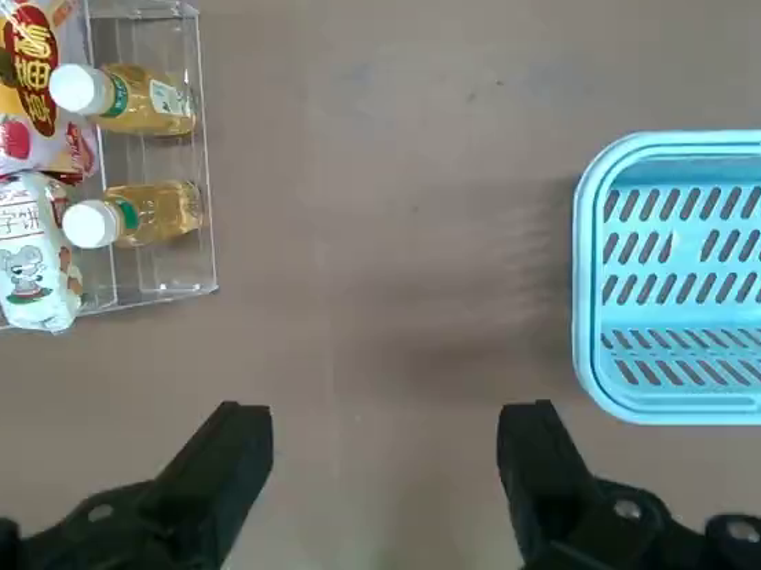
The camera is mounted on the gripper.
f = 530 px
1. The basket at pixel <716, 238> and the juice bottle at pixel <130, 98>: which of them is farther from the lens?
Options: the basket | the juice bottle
the basket
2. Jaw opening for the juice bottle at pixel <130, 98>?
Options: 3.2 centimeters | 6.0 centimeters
6.0 centimeters
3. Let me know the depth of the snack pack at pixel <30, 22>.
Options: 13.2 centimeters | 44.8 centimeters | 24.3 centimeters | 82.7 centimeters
44.8 centimeters
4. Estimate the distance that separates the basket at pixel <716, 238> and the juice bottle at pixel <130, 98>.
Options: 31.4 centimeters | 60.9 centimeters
60.9 centimeters
